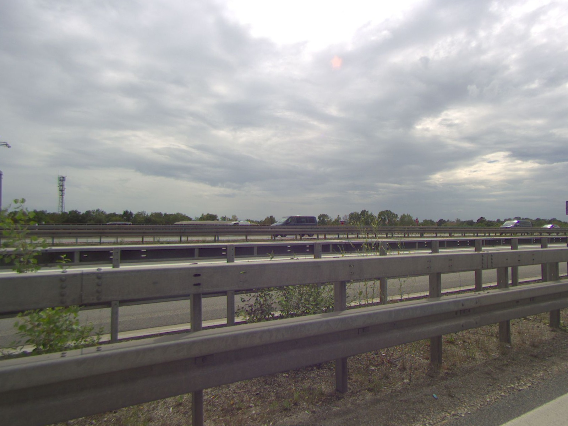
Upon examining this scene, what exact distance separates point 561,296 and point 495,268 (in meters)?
0.96

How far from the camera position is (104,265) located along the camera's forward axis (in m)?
3.74

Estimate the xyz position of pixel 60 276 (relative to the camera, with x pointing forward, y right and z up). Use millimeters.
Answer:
(8077, -5059, -1375)

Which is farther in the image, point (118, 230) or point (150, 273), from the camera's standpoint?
point (118, 230)

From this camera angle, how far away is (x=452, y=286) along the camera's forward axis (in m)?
7.18

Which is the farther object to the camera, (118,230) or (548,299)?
(118,230)

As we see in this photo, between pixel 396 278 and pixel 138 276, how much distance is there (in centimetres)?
642

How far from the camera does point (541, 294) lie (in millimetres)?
4204

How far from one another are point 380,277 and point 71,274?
7.58m

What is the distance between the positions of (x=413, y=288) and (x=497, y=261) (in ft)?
11.3

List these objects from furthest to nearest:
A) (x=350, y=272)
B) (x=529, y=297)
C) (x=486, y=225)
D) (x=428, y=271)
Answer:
(x=486, y=225)
(x=529, y=297)
(x=428, y=271)
(x=350, y=272)

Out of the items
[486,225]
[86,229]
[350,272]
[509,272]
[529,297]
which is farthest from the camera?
[486,225]

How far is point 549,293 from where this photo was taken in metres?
4.34

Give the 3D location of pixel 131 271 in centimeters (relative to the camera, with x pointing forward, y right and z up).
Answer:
(893, -385, -141)

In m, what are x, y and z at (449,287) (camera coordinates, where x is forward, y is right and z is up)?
(7.24, 3.49, -1.51)

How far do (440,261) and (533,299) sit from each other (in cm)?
146

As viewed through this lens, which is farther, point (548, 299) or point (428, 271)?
point (548, 299)

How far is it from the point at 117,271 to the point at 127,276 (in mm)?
906

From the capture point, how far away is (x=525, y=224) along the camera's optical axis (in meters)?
37.9

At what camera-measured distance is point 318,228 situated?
79.8 feet

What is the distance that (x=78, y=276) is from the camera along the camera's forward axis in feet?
26.6

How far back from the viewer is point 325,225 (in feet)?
92.2

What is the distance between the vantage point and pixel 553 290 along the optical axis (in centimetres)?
439
